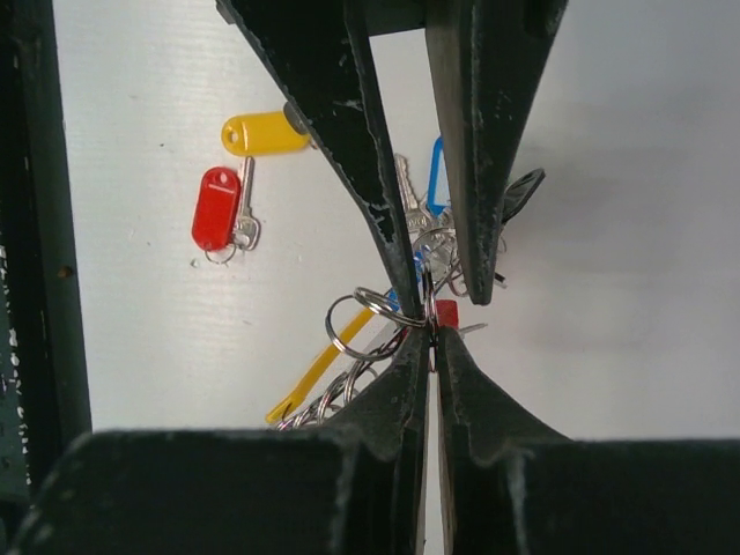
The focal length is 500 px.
To align with the gripper, the yellow-tagged key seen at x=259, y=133 must be shifted in the image frame to the right.
With respect to the red tag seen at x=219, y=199, the fingertips show up on the right side of the frame.
